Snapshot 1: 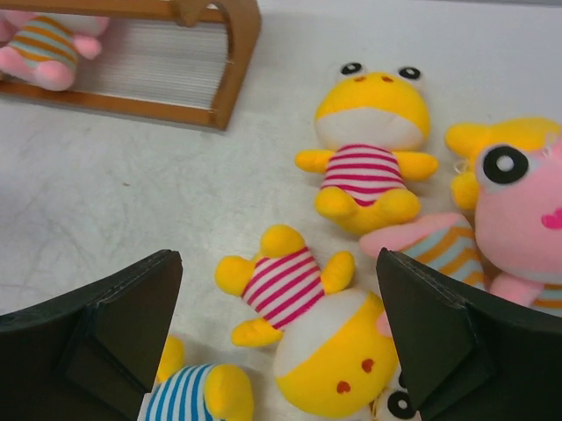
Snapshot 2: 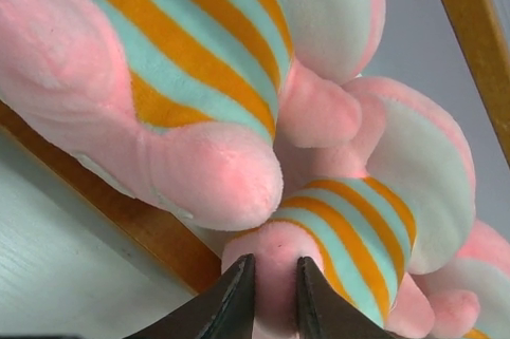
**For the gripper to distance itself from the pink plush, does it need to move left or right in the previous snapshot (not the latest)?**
Left.

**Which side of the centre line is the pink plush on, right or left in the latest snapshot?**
Left.

